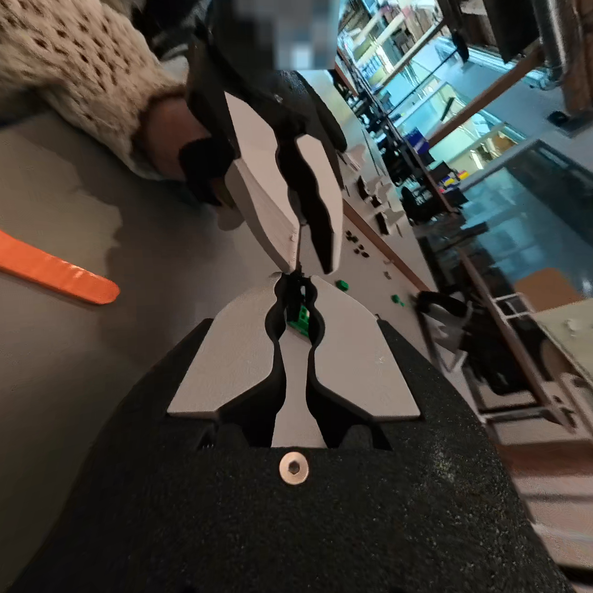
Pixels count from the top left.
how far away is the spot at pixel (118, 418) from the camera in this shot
6.1 cm
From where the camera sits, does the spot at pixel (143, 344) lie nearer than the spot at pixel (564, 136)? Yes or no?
yes
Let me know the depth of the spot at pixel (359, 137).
107.0 cm
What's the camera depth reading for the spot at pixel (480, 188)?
477.0 cm
